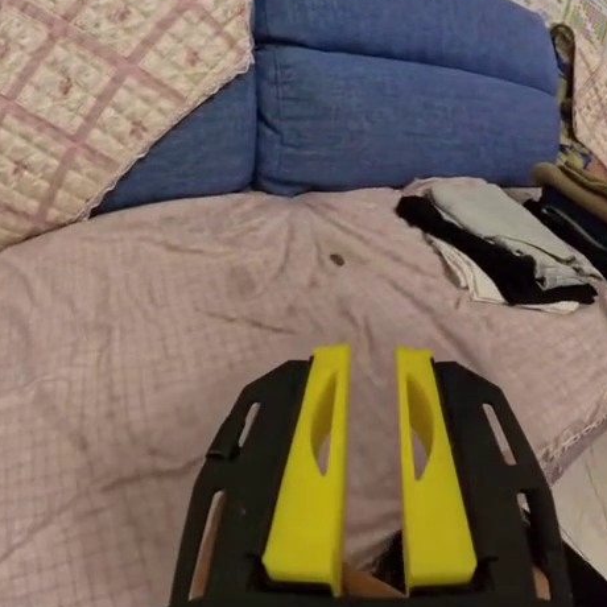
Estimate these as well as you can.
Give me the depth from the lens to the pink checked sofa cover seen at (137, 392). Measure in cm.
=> 65 centimeters
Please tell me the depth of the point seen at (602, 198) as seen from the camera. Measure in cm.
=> 114 centimeters
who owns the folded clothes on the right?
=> Can't tell who owns them from the photo.
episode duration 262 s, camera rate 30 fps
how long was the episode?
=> The episode was 262 s long.
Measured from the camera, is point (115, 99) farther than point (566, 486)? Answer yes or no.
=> no
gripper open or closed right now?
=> It's open, with a gap between the fingers.
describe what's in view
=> A gripper with yellow fingers is over a pale pink checked cover, with blue cushions and a quilted throw behind and a pile of folded clothes to the right.
